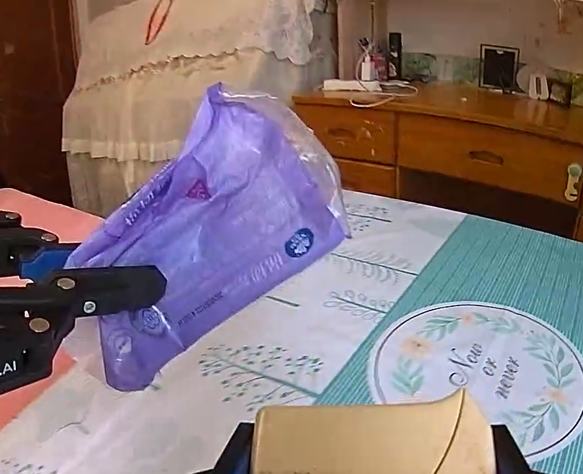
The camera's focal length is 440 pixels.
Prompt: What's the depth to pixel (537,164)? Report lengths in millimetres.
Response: It's about 924 millimetres away.

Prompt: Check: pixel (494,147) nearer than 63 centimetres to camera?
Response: no

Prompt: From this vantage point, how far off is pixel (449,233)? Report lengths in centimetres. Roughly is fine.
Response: 59 centimetres or so.

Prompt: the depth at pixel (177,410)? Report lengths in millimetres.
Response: I'd say 358 millimetres.

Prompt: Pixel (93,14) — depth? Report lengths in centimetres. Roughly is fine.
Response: Pixel (93,14) sits about 277 centimetres away.

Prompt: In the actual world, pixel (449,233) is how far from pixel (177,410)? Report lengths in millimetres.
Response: Looks like 423 millimetres.

